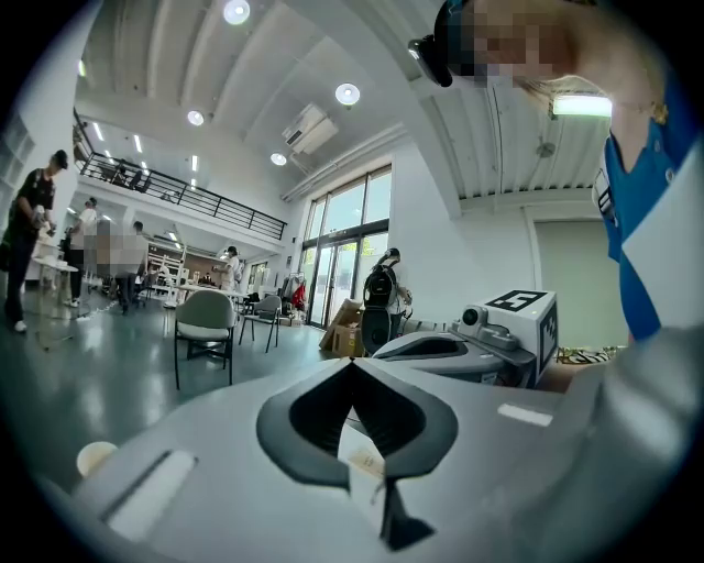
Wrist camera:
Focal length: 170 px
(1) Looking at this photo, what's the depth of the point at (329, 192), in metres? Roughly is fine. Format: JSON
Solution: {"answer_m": 5.36}
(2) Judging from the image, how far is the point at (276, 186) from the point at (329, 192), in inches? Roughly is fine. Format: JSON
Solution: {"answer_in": 95}
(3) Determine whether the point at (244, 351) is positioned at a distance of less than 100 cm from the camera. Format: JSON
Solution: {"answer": false}
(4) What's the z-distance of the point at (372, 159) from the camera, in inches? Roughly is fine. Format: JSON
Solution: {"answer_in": 152}
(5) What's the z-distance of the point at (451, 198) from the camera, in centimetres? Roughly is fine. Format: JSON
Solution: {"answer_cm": 194}
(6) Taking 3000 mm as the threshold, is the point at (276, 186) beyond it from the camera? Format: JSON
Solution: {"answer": true}
